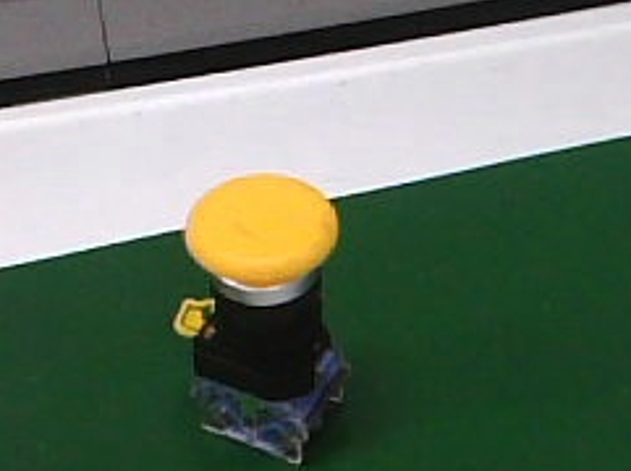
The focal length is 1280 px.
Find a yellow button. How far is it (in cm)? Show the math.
Location: (263, 231)
Opposite edges: (187, 231), (336, 231)
Size in the image = 336 - 187 = 149 px
Physical size: about 3.6 cm
Distance = focal length * physical size / size in the image = 1280 * 3.6 / 149 = 30.9 cm
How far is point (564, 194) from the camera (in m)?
0.436
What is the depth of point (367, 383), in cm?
38.1
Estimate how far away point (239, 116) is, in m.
0.575
